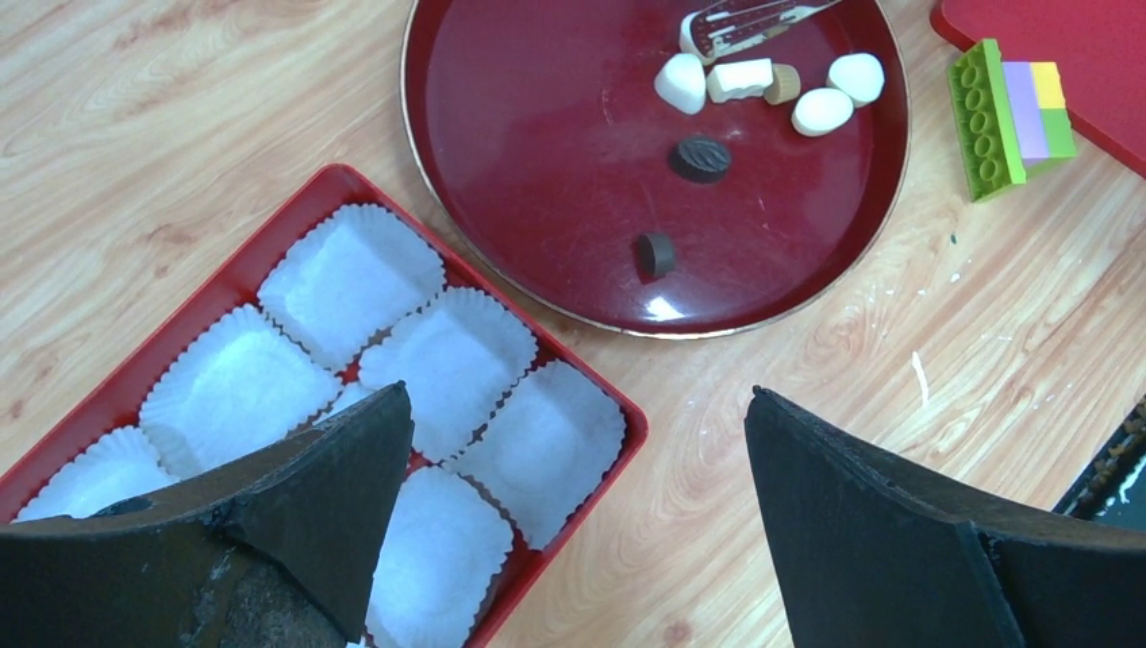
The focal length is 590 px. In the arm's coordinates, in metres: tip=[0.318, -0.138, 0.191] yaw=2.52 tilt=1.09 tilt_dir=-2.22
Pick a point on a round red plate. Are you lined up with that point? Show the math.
Round red plate: at (546, 131)
Going straight down, the gripper lands at: (554, 425)
Gap right in the picture ≈ -0.009 m
Gap up in the picture ≈ 0.173 m
Picture right, in the arm's axes = (cos(yaw), sin(yaw)) = (cos(2.52), sin(2.52)) = (-0.813, 0.582)
Picture up, in the arm's axes = (-sin(yaw), cos(yaw)) = (-0.582, -0.813)
Move = gap right × picture right + gap up × picture up = -0.009 × (-0.813, 0.582) + 0.173 × (-0.582, -0.813) = (-0.093, -0.146) m
Target = tip + move = (0.318, -0.138) + (-0.093, -0.146) = (0.225, -0.284) m
Length of the move = √((-0.093)² + (-0.146)²) = 0.173 m
Lined up (within 0.02 m)? 0.173 ≥ 0.02, so no
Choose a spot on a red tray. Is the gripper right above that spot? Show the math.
Red tray: at (335, 188)
Going straight down, the gripper lands at: (554, 425)
Gap right in the picture ≈ -0.114 m
Gap up in the picture ≈ 0.113 m
Picture right, in the arm's axes = (cos(yaw), sin(yaw)) = (cos(2.52), sin(2.52)) = (-0.813, 0.582)
Picture up, in the arm's axes = (-sin(yaw), cos(yaw)) = (-0.582, -0.813)
Move = gap right × picture right + gap up × picture up = -0.114 × (-0.813, 0.582) + 0.113 × (-0.582, -0.813) = (0.027, -0.158) m
Target = tip + move = (0.318, -0.138) + (0.027, -0.158) = (0.345, -0.296) m
Length of the move = √(0.027² + (-0.158)²) = 0.160 m
Lined up (within 0.02 m)? 0.160 ≥ 0.02, so no
